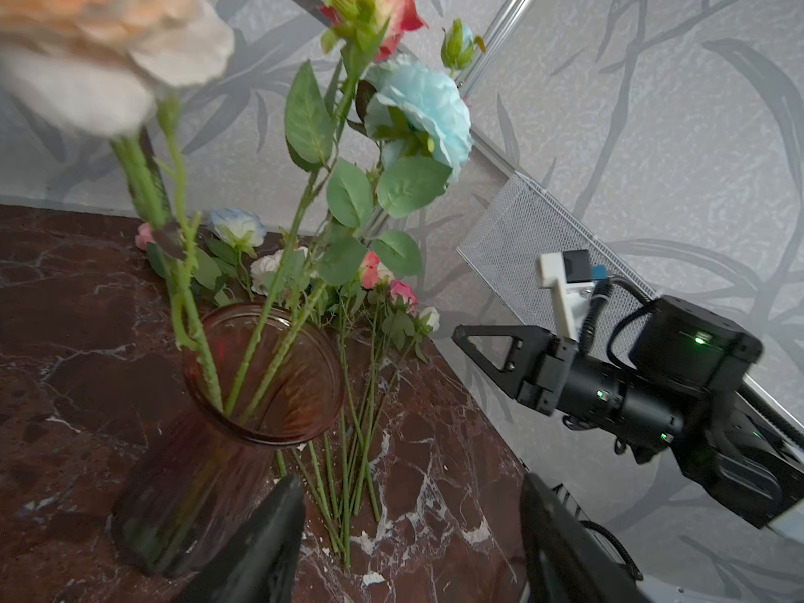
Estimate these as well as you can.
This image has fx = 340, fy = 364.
Query: To slide the brown vase horizontally in the image until it touches the pale blue flower seen at <413, 89>, which way does the brown vase move, left or right?
Result: Right
Query: Suppose this picture is shown in an ordinary, unmirrored preview. Does the brown vase appear on the right or left side of the pale blue flower seen at <413, 89>?
Result: Left
